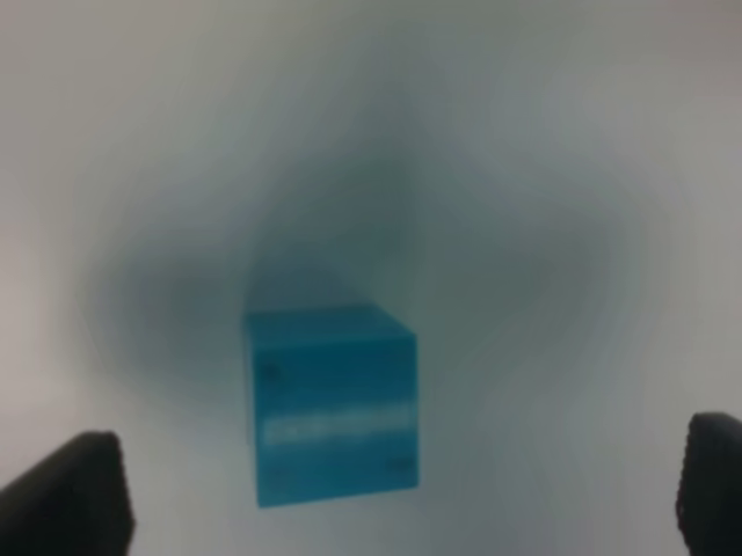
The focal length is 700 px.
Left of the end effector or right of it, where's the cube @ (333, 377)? I'd say left.
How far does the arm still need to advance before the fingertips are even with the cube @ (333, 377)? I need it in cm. Around 4 centimeters forward.
